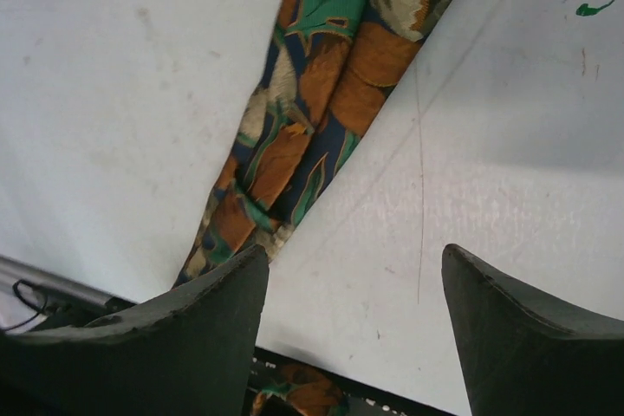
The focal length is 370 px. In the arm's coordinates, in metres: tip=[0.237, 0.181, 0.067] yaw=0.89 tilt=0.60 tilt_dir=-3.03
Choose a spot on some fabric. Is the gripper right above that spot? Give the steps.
Fabric: pixel (345, 42)
Spot straight below the gripper: (407, 191)
Offset right in the image ≈ -0.030 m
Offset up in the image ≈ 0.074 m
Image right, in the arm's axes = (cos(yaw), sin(yaw)) = (cos(0.89), sin(0.89)) = (0.629, 0.777)
Image up, in the arm's axes = (-sin(yaw), cos(yaw)) = (-0.777, 0.629)
Move = offset right × image right + offset up × image up = -0.030 × (0.629, 0.777) + 0.074 × (-0.777, 0.629) = (-0.076, 0.023) m
Target = tip + move = (0.237, 0.181) + (-0.076, 0.023) = (0.161, 0.204) m
Distance to move = √((-0.076)² + 0.023²) = 0.079 m
Lined up (within 0.02 m)? 0.079 ≥ 0.02, so no
